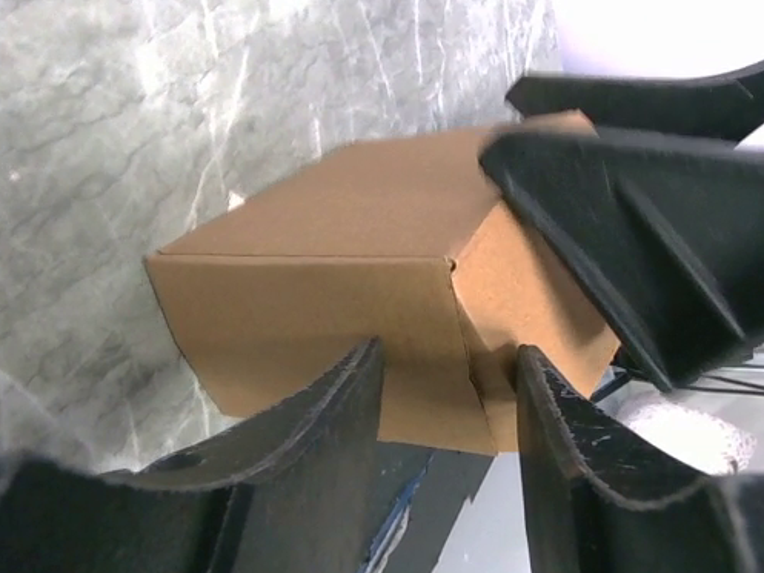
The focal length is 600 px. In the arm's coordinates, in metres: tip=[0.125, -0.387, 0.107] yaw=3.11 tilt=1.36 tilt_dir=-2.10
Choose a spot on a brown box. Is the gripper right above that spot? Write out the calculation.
Brown box: at (388, 241)
Where the gripper would land: (432, 354)
Offset right in the image ~ -0.008 m
Offset up in the image ~ 0.028 m
Image right, in the arm's axes = (cos(yaw), sin(yaw)) = (cos(3.11), sin(3.11)) = (-1.000, 0.032)
Image up, in the arm's axes = (-sin(yaw), cos(yaw)) = (-0.032, -1.000)
Move = offset right * image right + offset up * image up = -0.008 * (-1.000, 0.032) + 0.028 * (-0.032, -1.000) = (0.007, -0.028) m
New position = tip + move = (0.125, -0.387) + (0.007, -0.028) = (0.132, -0.415) m
Length of the move = sqrt(0.007**2 + (-0.028)**2) = 0.029 m
Lined up (within 0.02 m)? 0.029 >= 0.02, so no
